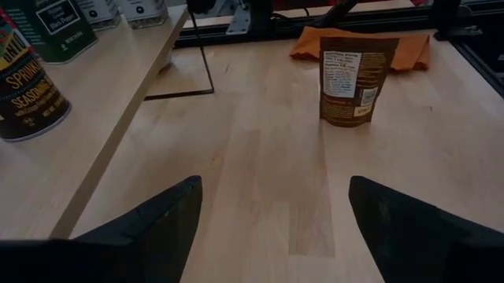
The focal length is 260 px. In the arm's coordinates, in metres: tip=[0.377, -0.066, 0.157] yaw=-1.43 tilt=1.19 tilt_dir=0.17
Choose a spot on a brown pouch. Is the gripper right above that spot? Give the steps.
Brown pouch: at (346, 75)
Going straight down, the gripper lands: below the picture
Gap right in the picture ~ 0.093 m
Gap up in the picture ~ 0.209 m
Picture right, in the arm's axes = (cos(yaw), sin(yaw)) = (cos(-1.43), sin(-1.43)) = (0.140, -0.990)
Picture up, in the arm's axes = (-sin(yaw), cos(yaw)) = (0.990, 0.140)
Move = gap right * picture right + gap up * picture up = 0.093 * (0.140, -0.990) + 0.209 * (0.990, 0.140) = (0.220, -0.063) m
Target = tip + move = (0.377, -0.066) + (0.220, -0.063) = (0.597, -0.129) m
Length of the move = sqrt(0.220**2 + (-0.063)**2) = 0.229 m
Lined up (within 0.02 m)? 0.229 >= 0.02, so no
